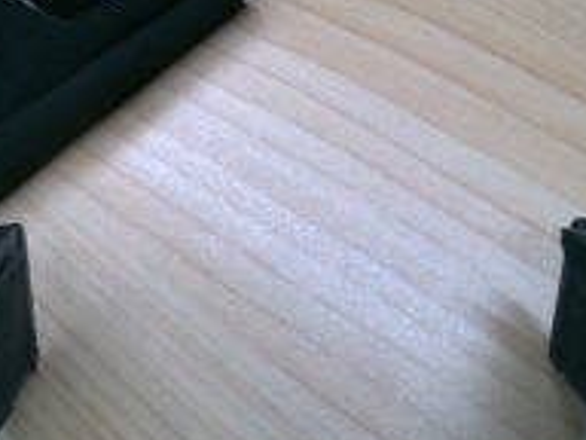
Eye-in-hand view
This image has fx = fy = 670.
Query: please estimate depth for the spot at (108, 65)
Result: about 124 mm
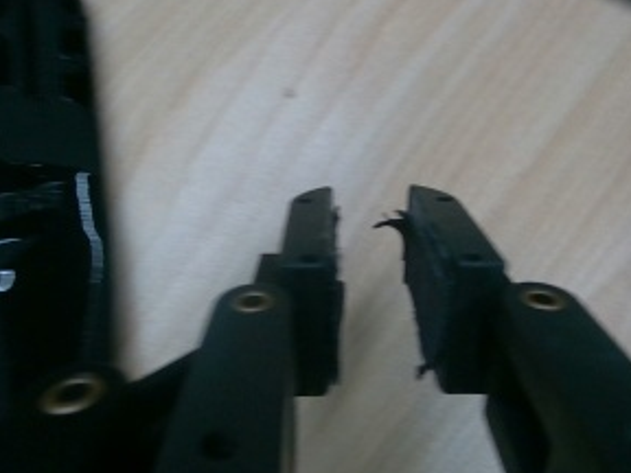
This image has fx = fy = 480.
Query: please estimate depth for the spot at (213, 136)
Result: about 149 mm
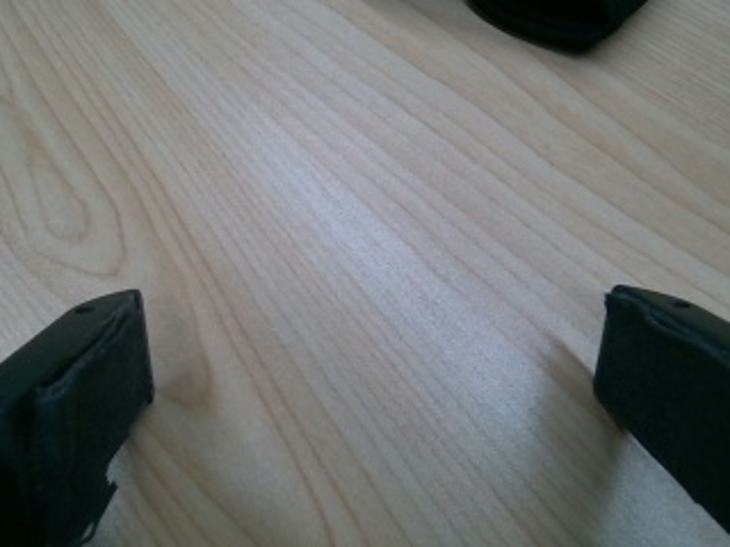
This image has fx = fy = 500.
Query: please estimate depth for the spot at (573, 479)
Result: about 94 mm
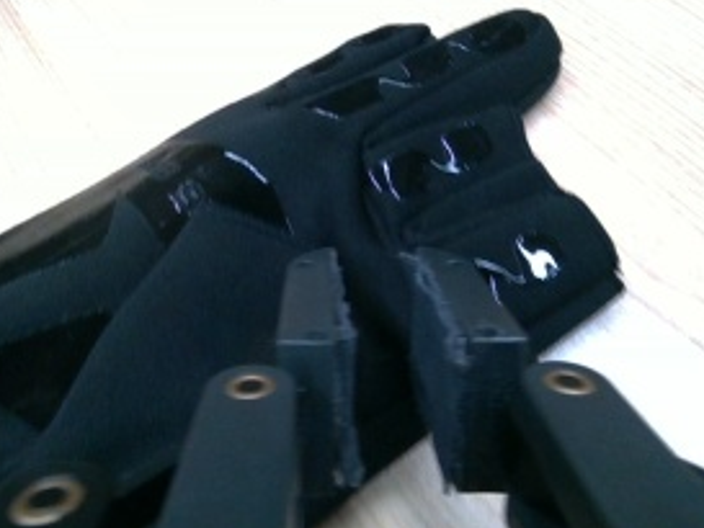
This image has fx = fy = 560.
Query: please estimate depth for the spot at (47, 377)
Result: about 105 mm
